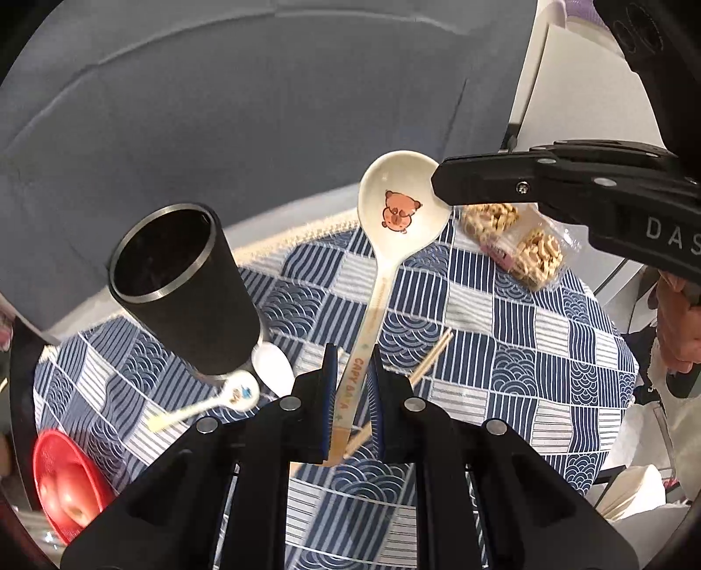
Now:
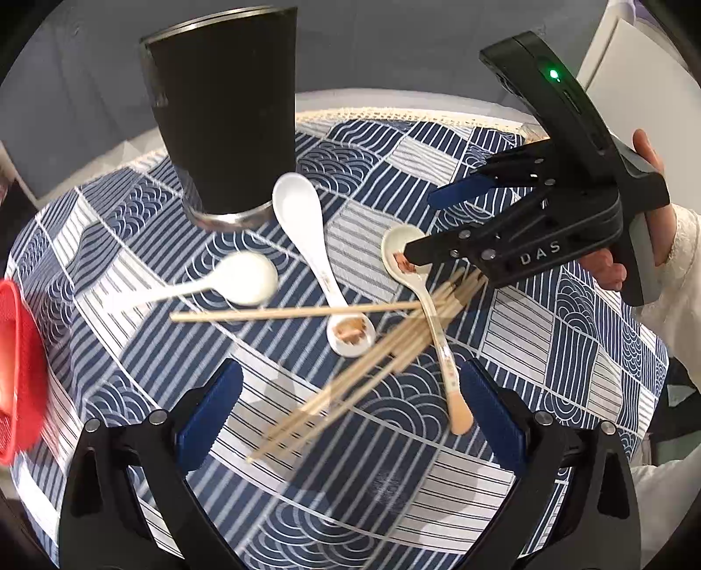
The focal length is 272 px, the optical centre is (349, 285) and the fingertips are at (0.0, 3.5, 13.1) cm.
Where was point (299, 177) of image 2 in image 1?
[264, 343]
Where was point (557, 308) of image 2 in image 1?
[492, 383]
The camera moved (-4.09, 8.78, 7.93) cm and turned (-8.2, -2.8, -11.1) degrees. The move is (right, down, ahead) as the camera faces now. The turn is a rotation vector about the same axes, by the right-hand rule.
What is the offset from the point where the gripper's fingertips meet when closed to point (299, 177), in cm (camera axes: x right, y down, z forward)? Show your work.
In image 1: (264, 343)
Lens distortion: too large to triangulate
Depth: about 19.5 cm
Right of the camera: about -3.8 cm
Down from the camera: about -8.3 cm
From the fingertips = (right, down, depth) - fingertips = (-3.8, -8.3, 19.5) - (0.0, 3.5, 13.1) = (-3.8, -11.8, 6.4) cm
Would closing now pinch that exact spot? no
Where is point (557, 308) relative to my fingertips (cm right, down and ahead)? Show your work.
In image 1: (492, 383)
Lens distortion: too large to triangulate
Depth: about 20.9 cm
Right of the camera: about 20.6 cm
Down from the camera: about 2.2 cm
From the fingertips = (right, down, depth) - fingertips = (20.6, 2.2, 20.9) - (0.0, 3.5, 13.1) = (20.6, -1.3, 7.8) cm
Would closing now pinch that exact spot? no
